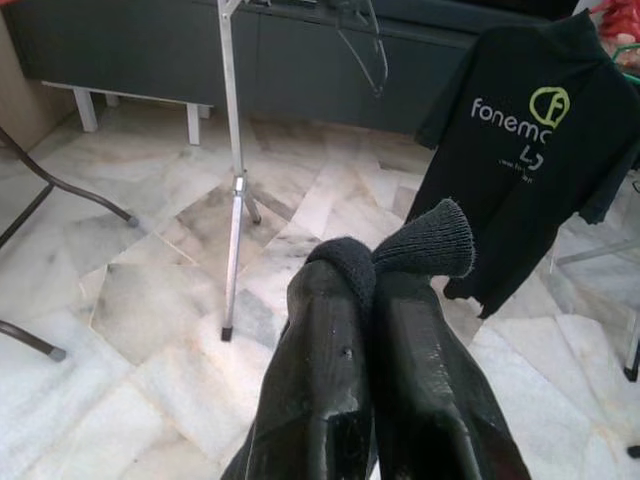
Looking through the camera, the spot at pixel [614, 321] is about 124.0cm away.
Comparing the spot at pixel [413, 250] and the spot at pixel [78, 403], the more distant object is the spot at pixel [78, 403].
The spot at pixel [143, 277] and the spot at pixel [233, 91] differ in depth, and the closer of them is the spot at pixel [233, 91].
Along the camera's viewing axis, the spot at pixel [196, 428] is 82.6cm out.
The spot at pixel [124, 253] sits 113.3cm from the camera.
A string stretched from the spot at pixel [124, 253] to the spot at pixel [143, 277] would measure 11.1cm.
